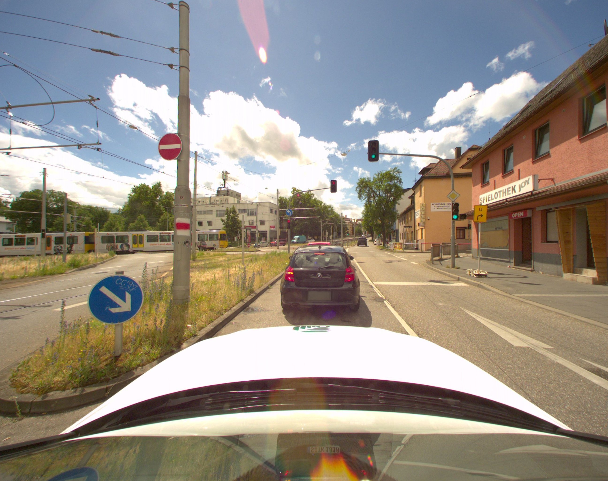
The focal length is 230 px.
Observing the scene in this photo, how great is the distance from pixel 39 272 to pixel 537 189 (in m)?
21.6

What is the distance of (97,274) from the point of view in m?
11.0

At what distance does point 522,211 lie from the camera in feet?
33.6

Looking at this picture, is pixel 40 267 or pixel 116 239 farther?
pixel 116 239

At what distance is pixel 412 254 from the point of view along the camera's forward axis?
22162mm

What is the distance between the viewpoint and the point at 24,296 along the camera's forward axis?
6.56m

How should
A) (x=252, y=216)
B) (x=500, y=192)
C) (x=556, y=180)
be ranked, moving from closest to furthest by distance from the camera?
(x=556, y=180) < (x=500, y=192) < (x=252, y=216)

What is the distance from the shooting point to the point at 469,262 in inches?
534

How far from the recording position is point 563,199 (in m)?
8.06

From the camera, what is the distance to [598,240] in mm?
6982

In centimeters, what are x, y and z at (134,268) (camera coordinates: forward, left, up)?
(1368, 1042, -171)

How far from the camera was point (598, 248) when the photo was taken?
6968mm

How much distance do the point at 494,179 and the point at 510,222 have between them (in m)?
2.82

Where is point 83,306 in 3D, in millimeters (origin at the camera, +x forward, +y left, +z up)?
(5444, 5377, -1579)

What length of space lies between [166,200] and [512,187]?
81.2 metres

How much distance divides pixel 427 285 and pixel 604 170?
20.6 feet

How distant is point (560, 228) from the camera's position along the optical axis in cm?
815

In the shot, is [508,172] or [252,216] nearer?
[508,172]

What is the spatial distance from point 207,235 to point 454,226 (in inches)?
1413

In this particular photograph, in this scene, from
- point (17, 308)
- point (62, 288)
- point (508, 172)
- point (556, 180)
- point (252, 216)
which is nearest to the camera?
point (17, 308)

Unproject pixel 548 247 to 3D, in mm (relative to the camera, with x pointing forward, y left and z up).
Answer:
(9035, -9548, -318)

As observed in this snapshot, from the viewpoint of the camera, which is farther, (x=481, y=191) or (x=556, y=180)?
(x=481, y=191)

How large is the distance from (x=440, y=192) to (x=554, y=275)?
19559 mm
